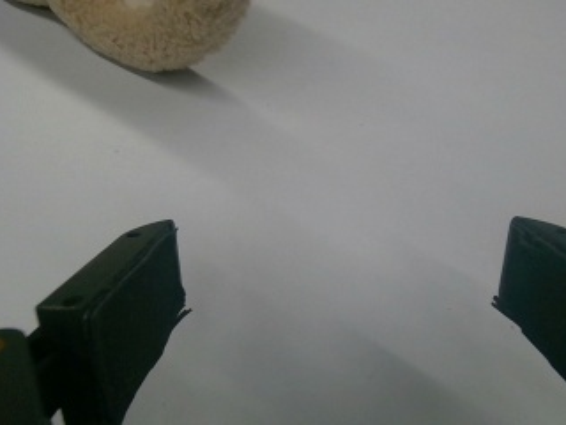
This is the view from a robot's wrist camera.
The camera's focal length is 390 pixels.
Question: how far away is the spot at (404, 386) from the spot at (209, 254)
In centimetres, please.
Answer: Looks like 7.8 cm.

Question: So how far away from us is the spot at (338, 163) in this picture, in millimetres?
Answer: I'd estimate 171 mm.

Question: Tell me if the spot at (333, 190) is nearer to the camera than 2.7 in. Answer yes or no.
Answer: No.

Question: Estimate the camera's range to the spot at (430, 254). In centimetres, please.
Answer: The depth is 14.7 cm.

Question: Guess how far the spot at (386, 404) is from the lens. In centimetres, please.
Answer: Its depth is about 11.4 cm.

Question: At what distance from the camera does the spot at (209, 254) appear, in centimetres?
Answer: The depth is 13.9 cm.

